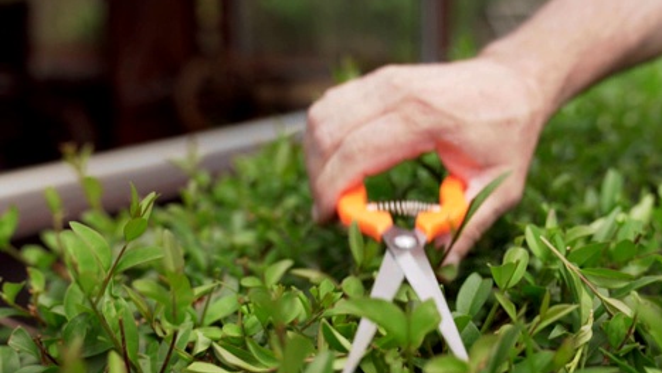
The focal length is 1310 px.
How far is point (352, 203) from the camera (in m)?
0.610
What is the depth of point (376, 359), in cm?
51.1
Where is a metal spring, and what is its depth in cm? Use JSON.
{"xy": [403, 207], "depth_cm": 59.8}
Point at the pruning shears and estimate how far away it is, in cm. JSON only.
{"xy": [406, 255], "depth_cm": 54.0}
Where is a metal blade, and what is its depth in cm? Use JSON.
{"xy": [367, 325], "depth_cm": 49.5}
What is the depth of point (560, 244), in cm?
57.9
